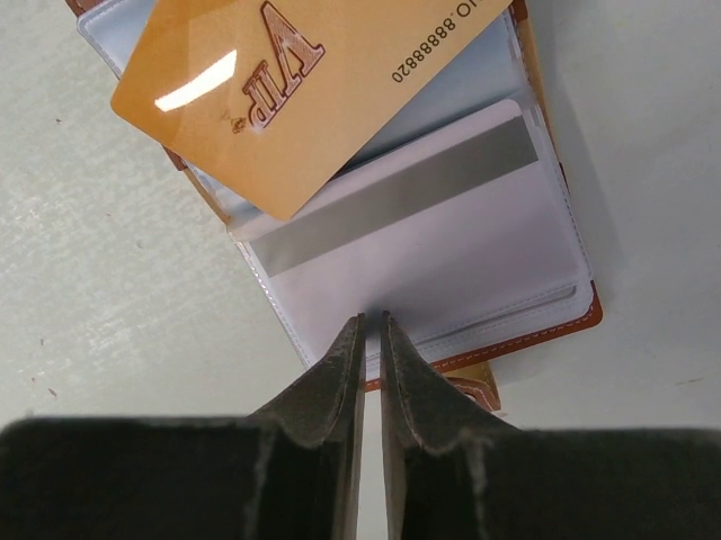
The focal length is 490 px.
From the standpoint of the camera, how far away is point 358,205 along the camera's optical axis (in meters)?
0.137

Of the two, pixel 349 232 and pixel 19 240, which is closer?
pixel 349 232

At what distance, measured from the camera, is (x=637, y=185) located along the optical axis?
144mm

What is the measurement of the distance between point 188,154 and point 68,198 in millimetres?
68

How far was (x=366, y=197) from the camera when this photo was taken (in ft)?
0.445

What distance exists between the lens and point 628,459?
0.031m

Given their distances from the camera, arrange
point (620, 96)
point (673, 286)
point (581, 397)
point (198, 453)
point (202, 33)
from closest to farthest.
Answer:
point (198, 453), point (202, 33), point (620, 96), point (673, 286), point (581, 397)

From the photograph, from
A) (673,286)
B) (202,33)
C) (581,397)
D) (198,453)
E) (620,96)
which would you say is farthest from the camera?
(581,397)

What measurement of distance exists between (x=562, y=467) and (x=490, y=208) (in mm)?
108

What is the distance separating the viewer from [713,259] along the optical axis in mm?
150

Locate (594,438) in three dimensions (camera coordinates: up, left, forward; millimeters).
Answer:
(-11, -16, 32)

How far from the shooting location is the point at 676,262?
0.498 feet

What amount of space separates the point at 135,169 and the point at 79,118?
0.073 ft

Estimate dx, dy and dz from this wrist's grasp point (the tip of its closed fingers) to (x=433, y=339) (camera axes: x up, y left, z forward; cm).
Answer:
(-0.5, -1.9, 0.1)

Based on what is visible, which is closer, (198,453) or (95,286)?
(198,453)

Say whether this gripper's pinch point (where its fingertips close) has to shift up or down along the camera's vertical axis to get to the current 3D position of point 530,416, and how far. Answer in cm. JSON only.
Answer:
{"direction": "down", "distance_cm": 3.9}

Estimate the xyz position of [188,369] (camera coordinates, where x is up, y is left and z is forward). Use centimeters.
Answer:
(-3.9, 6.7, 19.2)

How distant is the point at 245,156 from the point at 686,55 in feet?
0.402

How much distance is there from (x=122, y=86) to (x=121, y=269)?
3.18 inches

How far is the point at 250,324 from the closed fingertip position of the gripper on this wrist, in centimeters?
5.3

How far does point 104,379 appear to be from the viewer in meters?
0.199

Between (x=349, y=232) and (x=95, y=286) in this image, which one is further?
(x=95, y=286)

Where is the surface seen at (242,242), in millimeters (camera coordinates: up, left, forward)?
(8, 35, 148)

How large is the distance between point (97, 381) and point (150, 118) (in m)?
0.127

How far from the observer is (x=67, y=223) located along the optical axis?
0.172m

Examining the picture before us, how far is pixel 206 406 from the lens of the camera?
0.199 meters

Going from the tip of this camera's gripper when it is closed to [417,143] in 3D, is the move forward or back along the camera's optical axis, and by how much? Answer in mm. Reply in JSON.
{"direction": "back", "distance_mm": 20}
